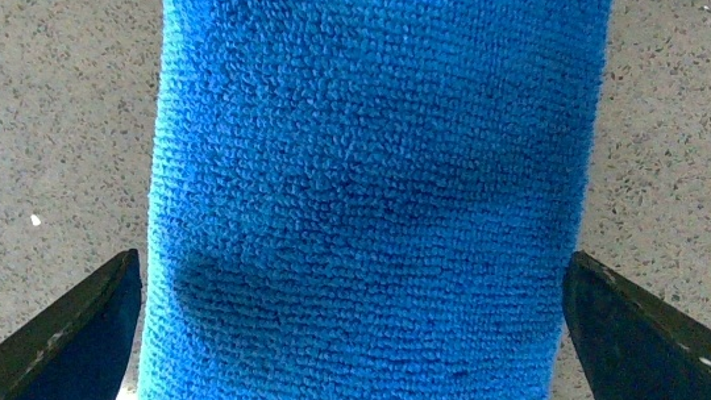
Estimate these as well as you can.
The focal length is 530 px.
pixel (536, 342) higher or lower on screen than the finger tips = lower
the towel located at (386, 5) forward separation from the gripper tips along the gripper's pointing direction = 1.3 centimeters
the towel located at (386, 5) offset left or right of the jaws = 0.6 centimeters to the right
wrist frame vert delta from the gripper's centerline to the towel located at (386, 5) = 4.8 centimeters up
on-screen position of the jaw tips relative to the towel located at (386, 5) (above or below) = below
